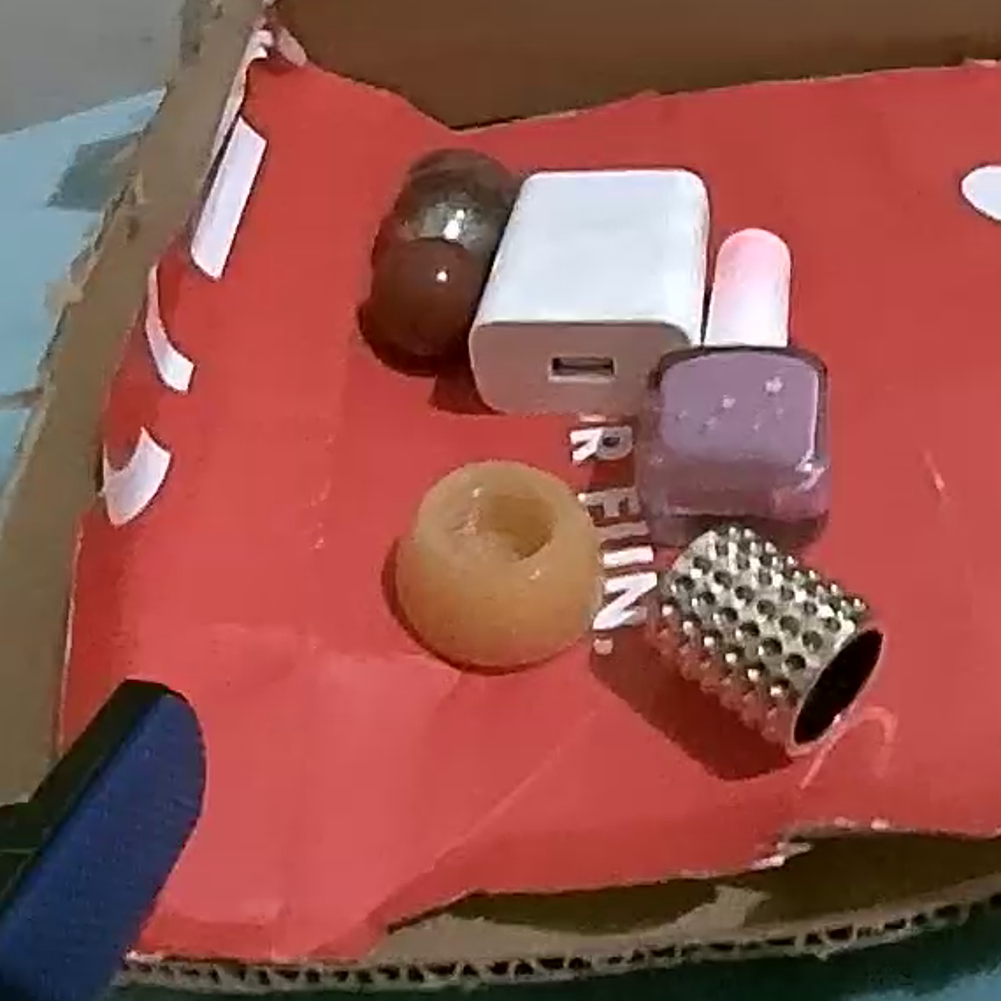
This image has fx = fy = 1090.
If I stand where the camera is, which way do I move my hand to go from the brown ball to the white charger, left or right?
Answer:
Right.
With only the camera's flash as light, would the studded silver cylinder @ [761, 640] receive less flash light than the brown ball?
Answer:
No.
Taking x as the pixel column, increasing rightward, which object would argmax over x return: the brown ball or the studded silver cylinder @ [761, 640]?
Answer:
The studded silver cylinder.
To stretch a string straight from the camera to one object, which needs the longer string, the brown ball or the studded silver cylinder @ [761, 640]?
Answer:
The brown ball.
